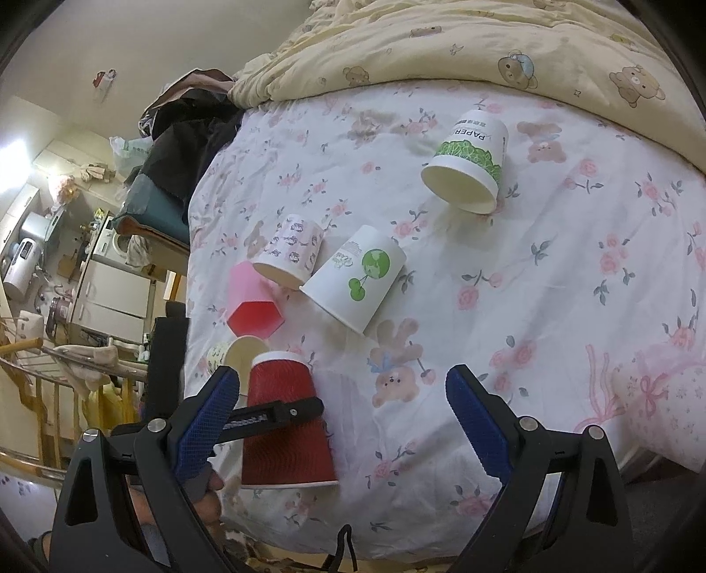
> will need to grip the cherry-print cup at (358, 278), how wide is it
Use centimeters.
About 5.7 cm across.
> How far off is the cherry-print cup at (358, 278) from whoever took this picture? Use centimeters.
Somewhere near 22.0 cm.
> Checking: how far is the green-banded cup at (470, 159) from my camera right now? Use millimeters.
I'd estimate 178 mm.
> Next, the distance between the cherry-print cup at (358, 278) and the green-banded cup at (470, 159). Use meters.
Somewhere around 0.135 m.
